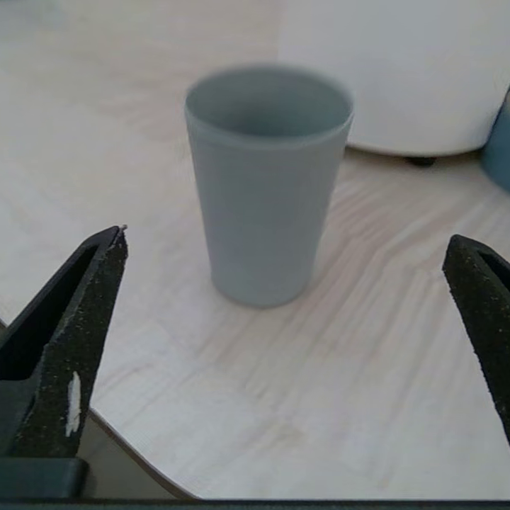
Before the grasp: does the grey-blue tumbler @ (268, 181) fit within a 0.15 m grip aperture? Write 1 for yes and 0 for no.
1
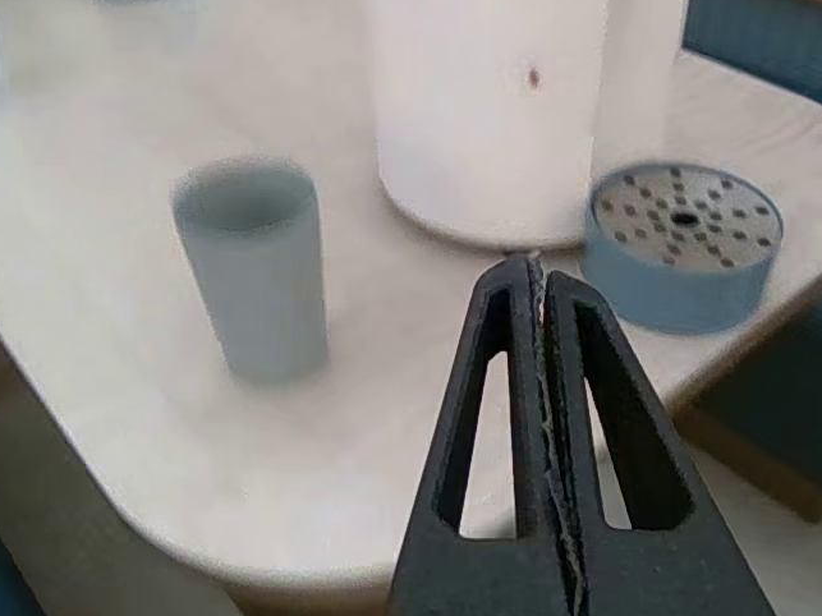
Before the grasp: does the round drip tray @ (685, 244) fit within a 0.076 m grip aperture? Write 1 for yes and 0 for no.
0
